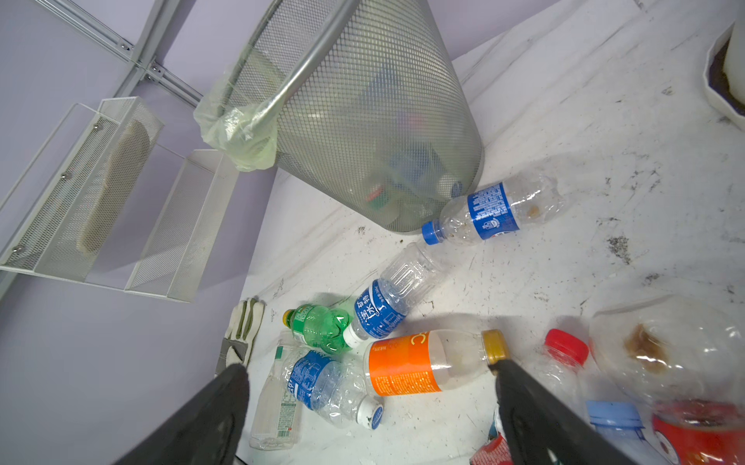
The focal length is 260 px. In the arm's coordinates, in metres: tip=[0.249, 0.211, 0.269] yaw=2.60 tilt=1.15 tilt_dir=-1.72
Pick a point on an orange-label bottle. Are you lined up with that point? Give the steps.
Orange-label bottle: at (402, 373)
Where the gripper would land if lowered vertically: (531, 384)
Offset right in the picture ~ -0.111 m
Offset up in the picture ~ 0.012 m
Picture right, in the arm's axes = (cos(yaw), sin(yaw)) = (cos(2.60), sin(2.60)) = (-0.857, 0.516)
Picture up, in the arm's axes = (-sin(yaw), cos(yaw)) = (-0.516, -0.857)
Move = offset right * picture right + offset up * picture up = -0.111 * (-0.857, 0.516) + 0.012 * (-0.516, -0.857) = (0.089, -0.068) m
Goal = tip + move = (0.249, 0.211) + (0.089, -0.068) = (0.338, 0.143) m
Length of the move = sqrt(0.089**2 + (-0.068)**2) = 0.112 m
Lined up (within 0.02 m)? 0.112 >= 0.02, so no
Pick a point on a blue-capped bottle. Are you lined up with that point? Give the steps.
Blue-capped bottle: at (521, 202)
Where the gripper would land if lowered vertically: (531, 384)
Offset right in the picture ~ 0.048 m (measured in the arm's xy plane; from this camera angle, the point appears left of the landing spot)
Offset up in the picture ~ 0.159 m
Picture right, in the arm's axes = (cos(yaw), sin(yaw)) = (cos(2.60), sin(2.60)) = (-0.857, 0.516)
Picture up, in the arm's axes = (-sin(yaw), cos(yaw)) = (-0.516, -0.857)
Move = offset right * picture right + offset up * picture up = 0.048 * (-0.857, 0.516) + 0.159 * (-0.516, -0.857) = (-0.123, -0.111) m
Goal = tip + move = (0.249, 0.211) + (-0.123, -0.111) = (0.126, 0.100) m
Length of the move = sqrt((-0.123)**2 + (-0.111)**2) = 0.166 m
Lined up (within 0.02 m)? 0.166 >= 0.02, so no
